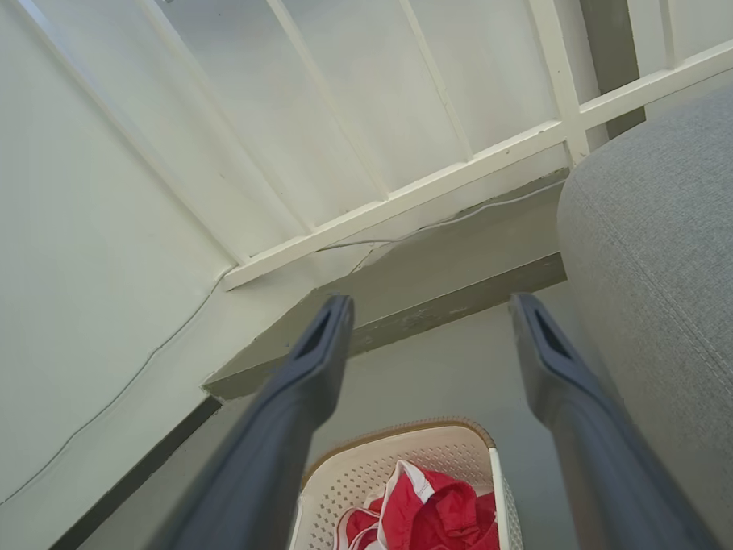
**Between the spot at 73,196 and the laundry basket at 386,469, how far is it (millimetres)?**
807

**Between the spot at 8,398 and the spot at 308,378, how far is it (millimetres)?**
1068

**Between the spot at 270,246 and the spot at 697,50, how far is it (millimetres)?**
1008

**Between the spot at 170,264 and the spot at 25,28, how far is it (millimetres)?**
507

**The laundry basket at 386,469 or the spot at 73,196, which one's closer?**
laundry basket at 386,469

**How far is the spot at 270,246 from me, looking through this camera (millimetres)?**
1058

